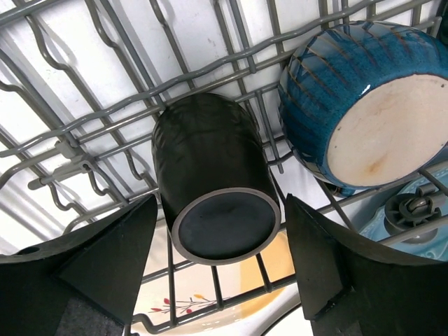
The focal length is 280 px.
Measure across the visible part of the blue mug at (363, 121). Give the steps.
Real size ≈ 8.5 cm
Opposite edges: (363, 21), (363, 188)
Size in the image = 188 - 21 = 167 px
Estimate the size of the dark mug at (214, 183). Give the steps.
Real size ≈ 9.7 cm
Opposite edges: (188, 96), (237, 261)
Size in the image = sqrt((237 - 188)^2 + (261 - 96)^2) = 172 px
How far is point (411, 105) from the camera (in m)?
0.118
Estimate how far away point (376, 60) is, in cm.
11.3
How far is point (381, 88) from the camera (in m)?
0.111
